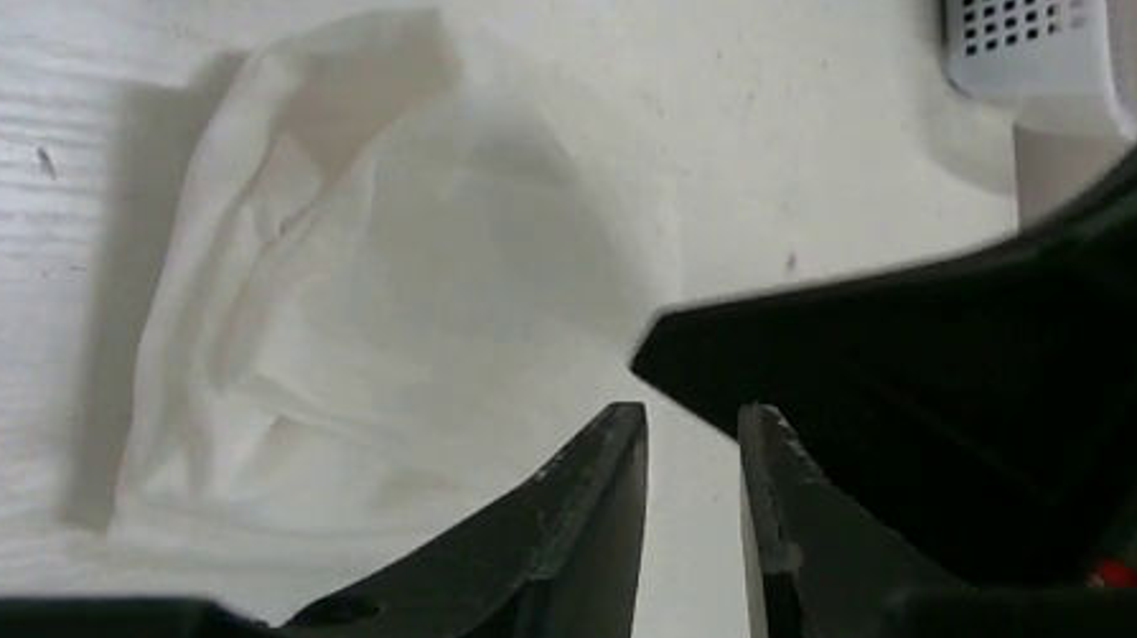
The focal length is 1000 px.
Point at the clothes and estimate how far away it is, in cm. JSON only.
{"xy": [357, 303], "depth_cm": 24.8}
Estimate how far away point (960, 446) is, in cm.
17.7
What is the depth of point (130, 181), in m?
0.203
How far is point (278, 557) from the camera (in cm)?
22.6
